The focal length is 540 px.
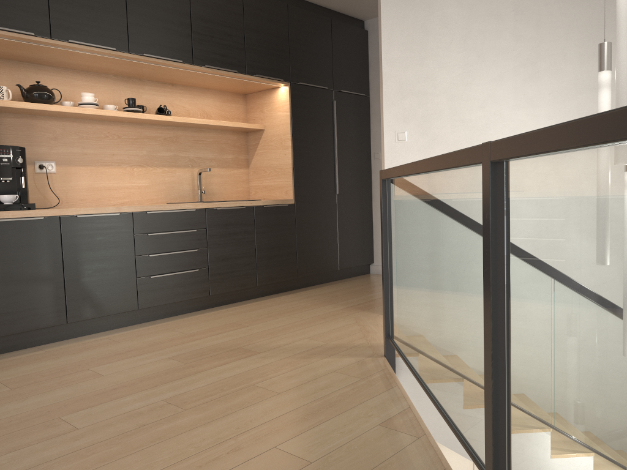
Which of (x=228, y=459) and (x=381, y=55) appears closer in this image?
(x=228, y=459)

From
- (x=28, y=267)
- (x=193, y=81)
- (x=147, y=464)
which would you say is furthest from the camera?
(x=193, y=81)

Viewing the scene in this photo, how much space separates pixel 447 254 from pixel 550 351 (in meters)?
0.71

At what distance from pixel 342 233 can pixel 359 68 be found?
173 centimetres

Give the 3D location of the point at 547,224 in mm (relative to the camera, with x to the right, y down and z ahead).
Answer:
(466, -21, 1081)

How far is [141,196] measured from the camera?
14.7 feet

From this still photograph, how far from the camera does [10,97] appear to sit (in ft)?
11.7

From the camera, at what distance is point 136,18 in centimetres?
377

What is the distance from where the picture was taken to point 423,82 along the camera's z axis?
3784 millimetres

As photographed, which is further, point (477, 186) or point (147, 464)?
point (147, 464)

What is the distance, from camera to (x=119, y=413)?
2275 mm

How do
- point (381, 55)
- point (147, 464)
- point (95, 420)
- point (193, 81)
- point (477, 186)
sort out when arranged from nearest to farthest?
point (477, 186)
point (147, 464)
point (95, 420)
point (381, 55)
point (193, 81)

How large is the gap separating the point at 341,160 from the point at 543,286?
4.44m

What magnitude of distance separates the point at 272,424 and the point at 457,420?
0.74m

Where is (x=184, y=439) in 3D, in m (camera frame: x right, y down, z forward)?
(-0.48, 0.76, 2.01)

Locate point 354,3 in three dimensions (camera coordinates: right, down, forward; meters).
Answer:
(0.39, -2.22, 5.21)

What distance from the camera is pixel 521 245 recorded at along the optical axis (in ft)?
3.95

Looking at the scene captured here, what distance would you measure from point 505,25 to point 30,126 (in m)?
3.41

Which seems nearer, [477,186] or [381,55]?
[477,186]

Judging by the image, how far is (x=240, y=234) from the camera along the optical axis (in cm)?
451

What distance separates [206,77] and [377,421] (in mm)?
3304

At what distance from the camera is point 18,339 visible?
3.31m

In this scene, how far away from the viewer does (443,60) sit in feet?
12.4
